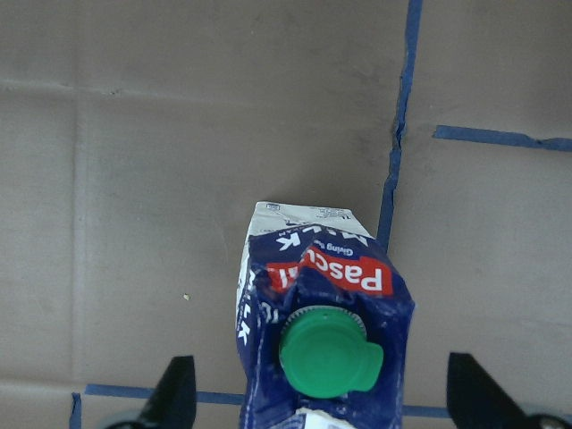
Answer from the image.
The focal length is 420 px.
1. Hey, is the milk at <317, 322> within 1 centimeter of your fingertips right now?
no
